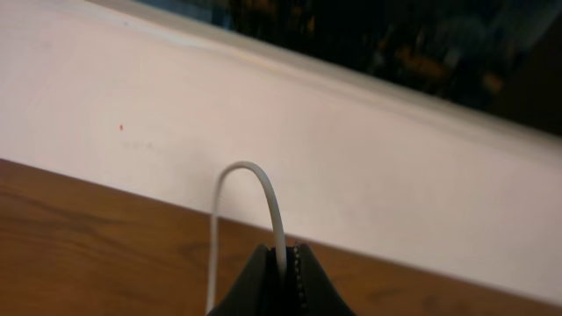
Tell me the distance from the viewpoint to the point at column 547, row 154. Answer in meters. 0.487
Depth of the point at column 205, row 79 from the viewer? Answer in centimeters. 45.5
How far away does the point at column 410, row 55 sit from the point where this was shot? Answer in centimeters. 209.2
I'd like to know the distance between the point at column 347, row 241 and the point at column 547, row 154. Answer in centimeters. 40.0
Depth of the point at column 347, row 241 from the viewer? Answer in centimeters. 64.4
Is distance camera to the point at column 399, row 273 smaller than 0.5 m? nope
